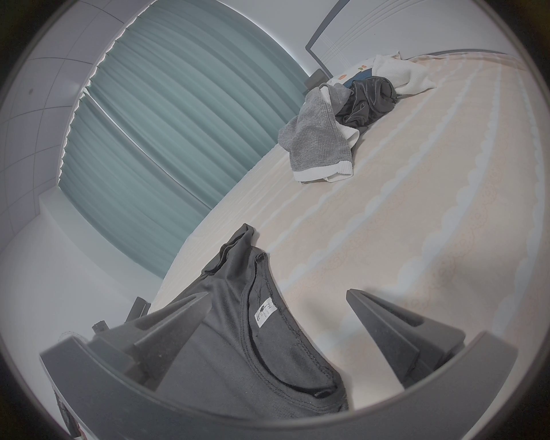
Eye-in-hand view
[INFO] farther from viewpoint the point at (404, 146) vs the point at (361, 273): The point at (404, 146)
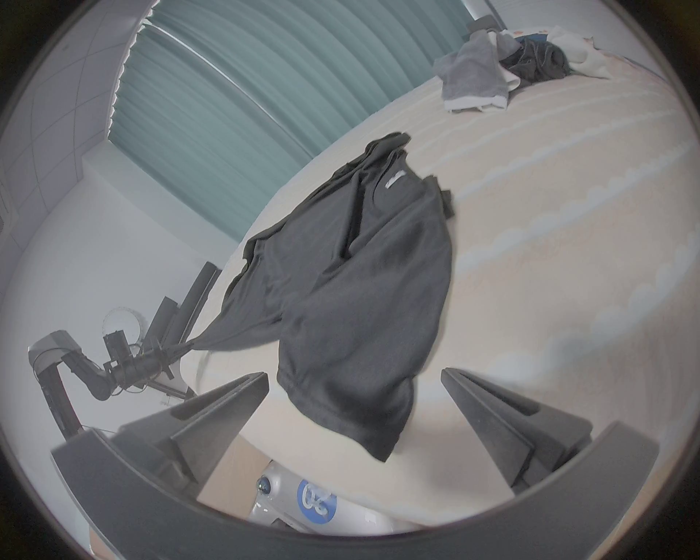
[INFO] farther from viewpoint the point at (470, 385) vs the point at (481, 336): The point at (481, 336)
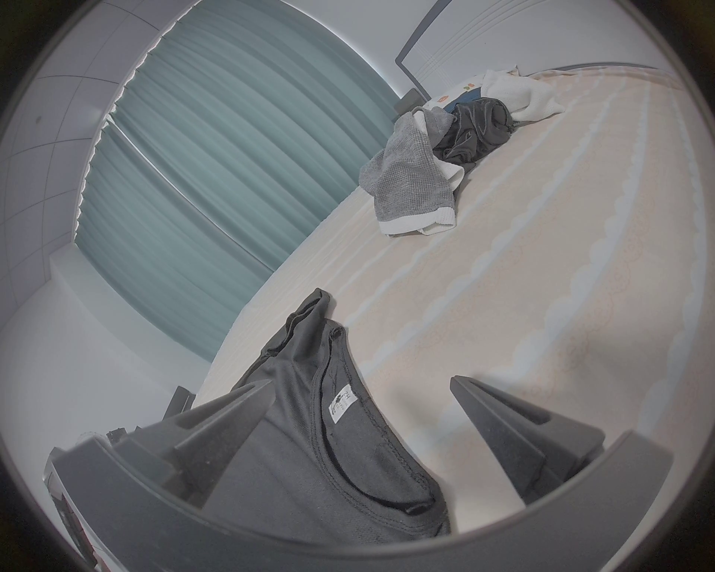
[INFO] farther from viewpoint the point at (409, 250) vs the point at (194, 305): The point at (194, 305)
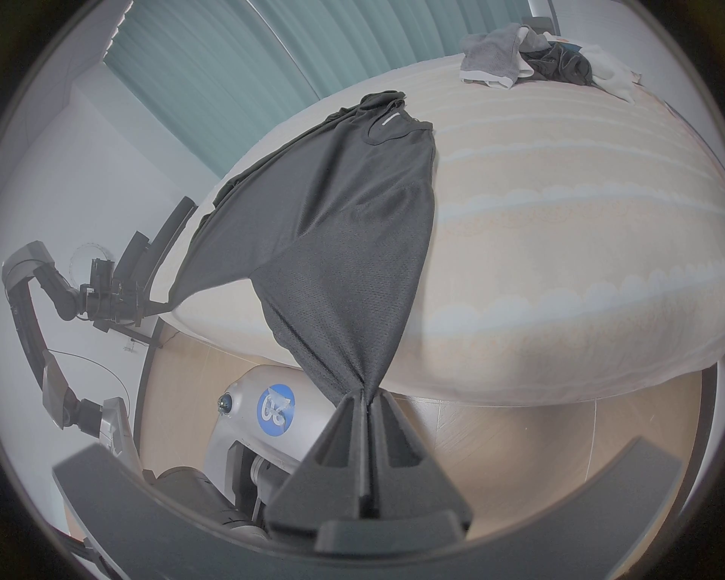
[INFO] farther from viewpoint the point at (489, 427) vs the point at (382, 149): The point at (489, 427)
